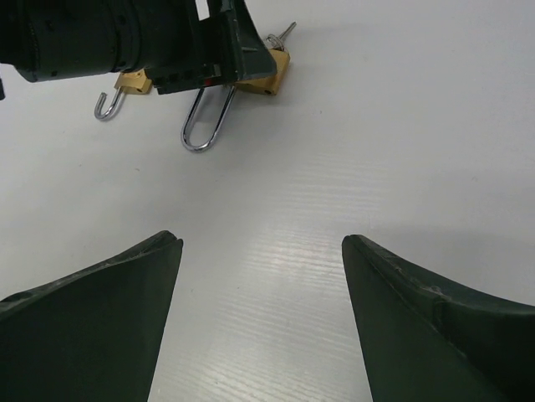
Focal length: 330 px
**What is the remaining forward travel for the fingers to reach the rectangular brass padlock at (268, 85)?**
The rectangular brass padlock at (268, 85): 22.1 cm.

**aligned with the rectangular brass padlock at (268, 85) within 3 cm?**
no

